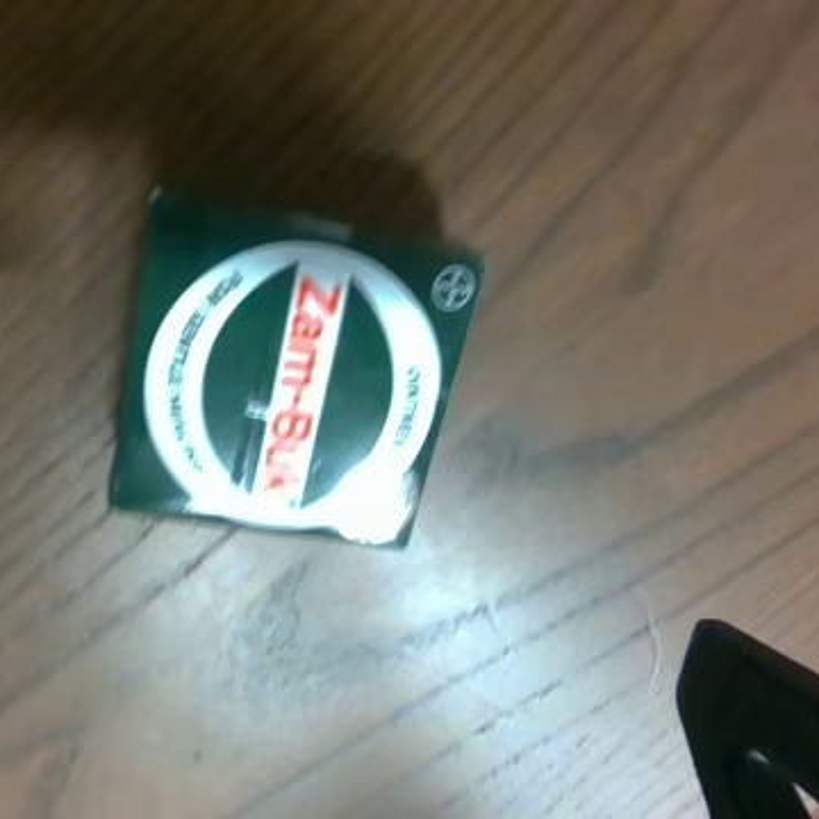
Input: Before I do anything, I need to know how wide the green box is. (in metres)
Output: Just about 0.060 m.
Input: Give the depth of the green box relative to the camera. (in metres)
Output: 0.136 m, roughly.
